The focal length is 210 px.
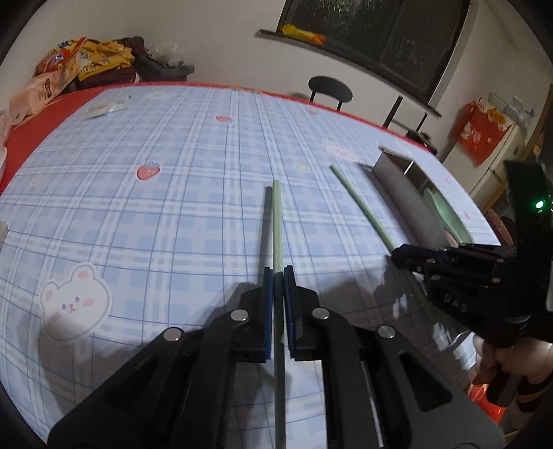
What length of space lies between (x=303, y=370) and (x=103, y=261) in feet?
0.494

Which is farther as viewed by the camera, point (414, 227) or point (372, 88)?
point (372, 88)

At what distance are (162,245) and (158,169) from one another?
89 mm

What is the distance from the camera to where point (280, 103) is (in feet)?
1.344

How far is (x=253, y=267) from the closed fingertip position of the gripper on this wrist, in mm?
22

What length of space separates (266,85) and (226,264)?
121.1 centimetres

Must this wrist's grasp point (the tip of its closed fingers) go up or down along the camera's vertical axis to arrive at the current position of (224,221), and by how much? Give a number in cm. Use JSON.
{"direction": "up", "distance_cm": 3.5}

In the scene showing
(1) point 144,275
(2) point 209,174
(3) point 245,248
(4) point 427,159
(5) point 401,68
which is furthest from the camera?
(5) point 401,68

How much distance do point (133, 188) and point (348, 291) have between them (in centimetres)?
20.2

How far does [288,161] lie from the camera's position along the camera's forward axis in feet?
0.824

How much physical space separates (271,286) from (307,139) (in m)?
0.267

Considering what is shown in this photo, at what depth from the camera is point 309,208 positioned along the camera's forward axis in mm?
204

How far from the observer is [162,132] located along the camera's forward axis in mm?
227

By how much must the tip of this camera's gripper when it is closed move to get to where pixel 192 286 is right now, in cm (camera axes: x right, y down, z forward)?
(-5.3, 0.6, -0.7)

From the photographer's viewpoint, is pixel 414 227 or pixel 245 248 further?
pixel 414 227

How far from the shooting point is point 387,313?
14.6 centimetres

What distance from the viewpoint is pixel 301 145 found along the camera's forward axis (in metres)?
0.291

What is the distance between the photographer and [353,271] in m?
0.166

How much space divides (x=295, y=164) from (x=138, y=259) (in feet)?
0.646

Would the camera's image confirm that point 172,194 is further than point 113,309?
Yes

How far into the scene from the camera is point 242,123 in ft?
0.961

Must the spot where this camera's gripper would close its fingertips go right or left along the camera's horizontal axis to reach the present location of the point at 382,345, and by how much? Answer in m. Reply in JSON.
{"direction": "right", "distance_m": 0.037}

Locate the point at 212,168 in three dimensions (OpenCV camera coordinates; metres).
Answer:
(-0.064, -0.053, 0.204)

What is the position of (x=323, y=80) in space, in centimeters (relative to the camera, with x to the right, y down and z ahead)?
(24.7, -73.9, 91.5)

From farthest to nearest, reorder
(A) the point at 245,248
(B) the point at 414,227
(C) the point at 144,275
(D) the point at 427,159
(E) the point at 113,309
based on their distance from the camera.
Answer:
(D) the point at 427,159, (B) the point at 414,227, (A) the point at 245,248, (C) the point at 144,275, (E) the point at 113,309

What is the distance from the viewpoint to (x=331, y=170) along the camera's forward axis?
26.7 cm

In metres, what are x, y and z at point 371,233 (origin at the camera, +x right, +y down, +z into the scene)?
(0.098, 0.013, 0.205)
